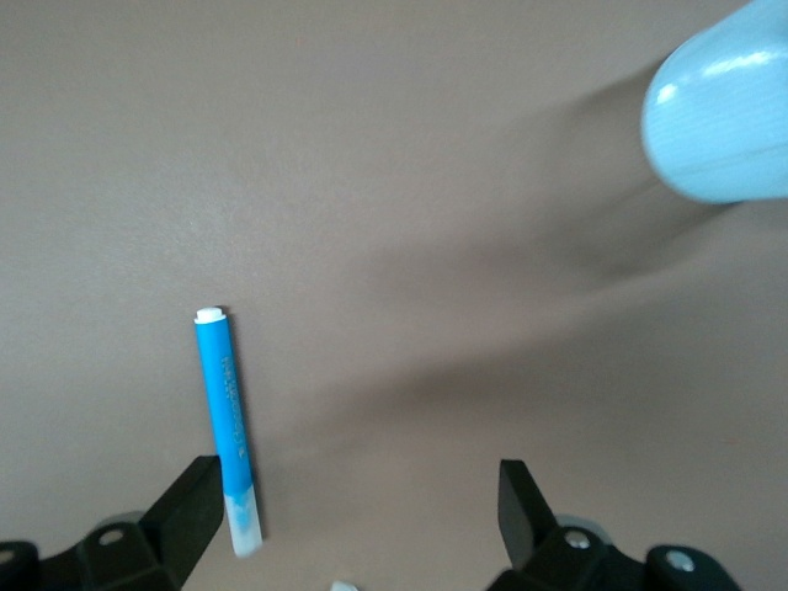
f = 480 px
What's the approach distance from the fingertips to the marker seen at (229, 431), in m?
Around 0.081 metres
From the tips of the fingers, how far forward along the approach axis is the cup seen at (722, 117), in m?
Around 0.022 metres
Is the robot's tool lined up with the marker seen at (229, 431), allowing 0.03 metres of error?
Nope
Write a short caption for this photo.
Blue marker between gripper jaws
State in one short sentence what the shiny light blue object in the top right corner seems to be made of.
It seems to be made of glossy plastic.
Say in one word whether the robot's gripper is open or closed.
Open
